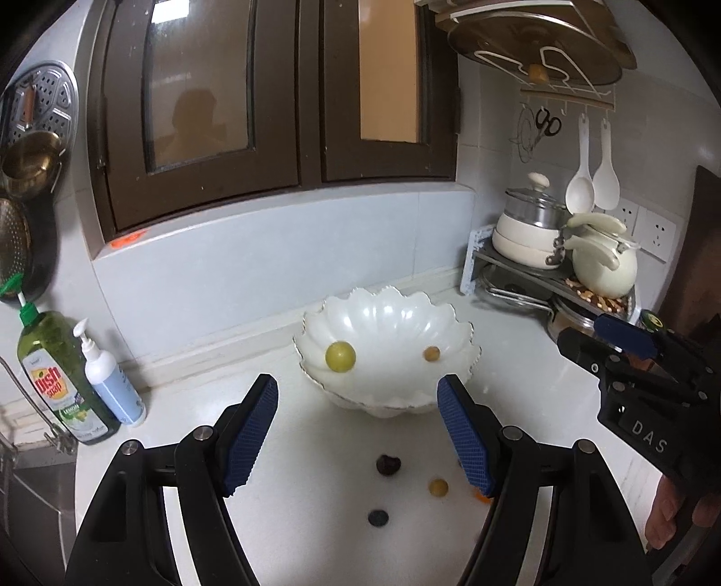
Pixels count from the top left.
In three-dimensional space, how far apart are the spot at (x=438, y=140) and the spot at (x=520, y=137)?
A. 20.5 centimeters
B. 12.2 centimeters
A. 20.5 centimeters
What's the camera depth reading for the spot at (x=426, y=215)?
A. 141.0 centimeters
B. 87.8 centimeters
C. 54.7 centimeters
C. 54.7 centimeters
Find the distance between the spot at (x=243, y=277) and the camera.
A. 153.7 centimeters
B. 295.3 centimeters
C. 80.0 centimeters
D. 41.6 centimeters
D. 41.6 centimeters
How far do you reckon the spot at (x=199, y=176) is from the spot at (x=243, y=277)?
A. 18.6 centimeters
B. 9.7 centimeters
A. 18.6 centimeters
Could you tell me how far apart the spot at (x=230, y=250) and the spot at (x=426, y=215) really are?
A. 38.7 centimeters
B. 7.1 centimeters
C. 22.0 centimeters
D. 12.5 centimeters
A. 38.7 centimeters
